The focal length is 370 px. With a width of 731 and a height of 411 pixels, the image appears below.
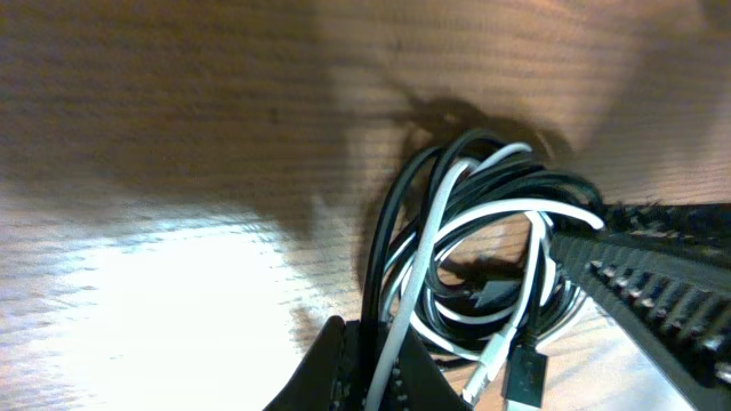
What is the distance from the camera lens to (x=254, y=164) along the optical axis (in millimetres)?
99

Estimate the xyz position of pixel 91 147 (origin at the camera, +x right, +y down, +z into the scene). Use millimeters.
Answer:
(-62, -13, 83)

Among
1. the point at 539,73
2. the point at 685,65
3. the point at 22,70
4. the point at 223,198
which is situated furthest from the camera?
the point at 685,65

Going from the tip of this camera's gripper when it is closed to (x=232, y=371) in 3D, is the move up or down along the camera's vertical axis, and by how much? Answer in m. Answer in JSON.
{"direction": "down", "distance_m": 0.023}

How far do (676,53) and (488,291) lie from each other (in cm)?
12.5

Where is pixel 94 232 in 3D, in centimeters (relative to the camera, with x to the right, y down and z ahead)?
(-6.7, 0.6, 9.0)

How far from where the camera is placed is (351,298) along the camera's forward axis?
13.3 cm

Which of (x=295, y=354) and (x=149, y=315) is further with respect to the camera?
(x=295, y=354)

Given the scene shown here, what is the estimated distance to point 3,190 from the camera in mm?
80

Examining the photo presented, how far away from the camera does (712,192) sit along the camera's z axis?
214 millimetres

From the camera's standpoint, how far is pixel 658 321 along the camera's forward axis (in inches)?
5.04

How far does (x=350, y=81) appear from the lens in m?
0.101

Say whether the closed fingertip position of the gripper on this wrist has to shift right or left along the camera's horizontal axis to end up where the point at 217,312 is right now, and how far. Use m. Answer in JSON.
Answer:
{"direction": "left", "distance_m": 0.045}

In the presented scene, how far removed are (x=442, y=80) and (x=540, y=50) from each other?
0.127 feet

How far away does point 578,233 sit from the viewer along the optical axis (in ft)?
0.455

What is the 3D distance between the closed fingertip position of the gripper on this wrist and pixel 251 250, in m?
0.042

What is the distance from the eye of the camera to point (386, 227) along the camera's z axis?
106mm

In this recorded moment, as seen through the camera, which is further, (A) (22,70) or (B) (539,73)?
(B) (539,73)

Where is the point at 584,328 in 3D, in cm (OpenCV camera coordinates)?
(12.8, 7.3, 21.9)

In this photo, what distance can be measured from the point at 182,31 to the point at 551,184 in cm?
12.3

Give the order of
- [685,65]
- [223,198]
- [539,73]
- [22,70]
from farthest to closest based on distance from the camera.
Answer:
[685,65] > [539,73] > [223,198] > [22,70]

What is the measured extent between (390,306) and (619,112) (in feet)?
0.408

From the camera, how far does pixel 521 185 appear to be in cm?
12.6

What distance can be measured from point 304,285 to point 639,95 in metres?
0.155

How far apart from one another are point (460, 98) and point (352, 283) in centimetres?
7.2

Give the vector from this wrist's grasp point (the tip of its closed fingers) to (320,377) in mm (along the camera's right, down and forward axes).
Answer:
(-7, -4, -31)

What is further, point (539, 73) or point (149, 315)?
point (539, 73)
